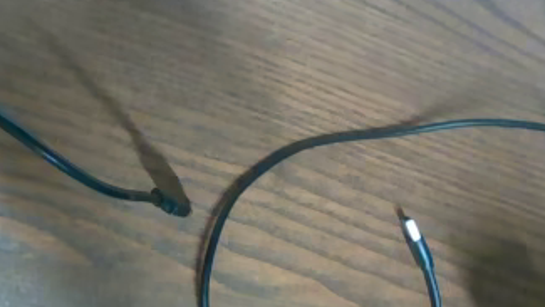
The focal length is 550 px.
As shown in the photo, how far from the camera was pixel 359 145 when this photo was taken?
1.130ft

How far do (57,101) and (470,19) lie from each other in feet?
0.93

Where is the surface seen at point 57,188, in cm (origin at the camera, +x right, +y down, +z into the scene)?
(-10.7, 1.7, 26.2)

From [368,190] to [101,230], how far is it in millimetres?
163

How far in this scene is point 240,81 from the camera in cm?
31.6

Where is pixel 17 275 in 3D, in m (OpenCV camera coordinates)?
(-0.123, 0.059, 0.247)

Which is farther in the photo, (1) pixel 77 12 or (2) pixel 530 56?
(2) pixel 530 56

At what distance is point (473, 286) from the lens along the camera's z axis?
1.197 ft

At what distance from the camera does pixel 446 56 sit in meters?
0.39

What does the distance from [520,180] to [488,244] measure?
0.05 meters

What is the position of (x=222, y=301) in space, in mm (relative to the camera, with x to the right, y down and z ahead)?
(-28, 80, 289)

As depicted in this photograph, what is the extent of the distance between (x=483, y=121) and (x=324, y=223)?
143mm

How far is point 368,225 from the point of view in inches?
13.28

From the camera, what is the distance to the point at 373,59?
1.178 feet

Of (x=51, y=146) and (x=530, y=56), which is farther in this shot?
(x=530, y=56)

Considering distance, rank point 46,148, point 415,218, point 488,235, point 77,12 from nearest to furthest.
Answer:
point 46,148
point 77,12
point 415,218
point 488,235

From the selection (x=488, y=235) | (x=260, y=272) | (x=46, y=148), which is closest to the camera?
(x=46, y=148)

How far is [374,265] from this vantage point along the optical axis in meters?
0.34

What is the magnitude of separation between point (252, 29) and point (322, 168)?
0.09m

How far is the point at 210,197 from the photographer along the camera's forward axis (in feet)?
0.97

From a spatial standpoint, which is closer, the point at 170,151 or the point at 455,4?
the point at 170,151

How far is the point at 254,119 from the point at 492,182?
0.582 ft

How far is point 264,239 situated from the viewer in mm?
306
